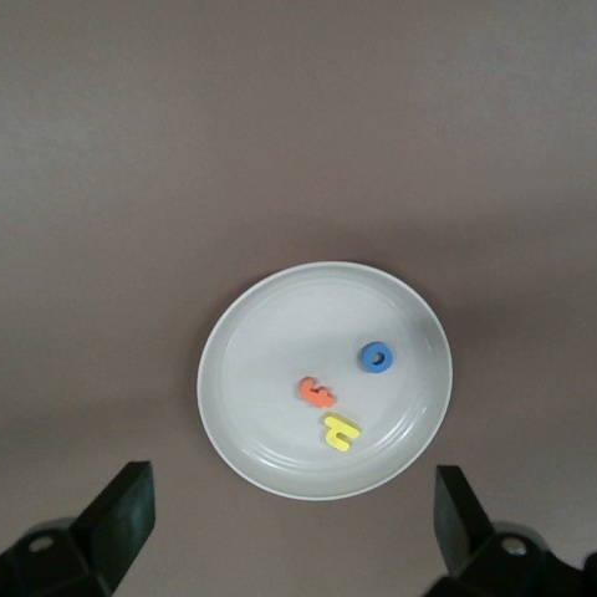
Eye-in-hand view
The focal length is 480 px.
I'm about to grab the plate. How wide is it? Answer in m. Answer in JSON.
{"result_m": 0.197}

How far does the plate lie from the point of view of this shot? Answer in m. Answer in JSON.
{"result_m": 0.376}

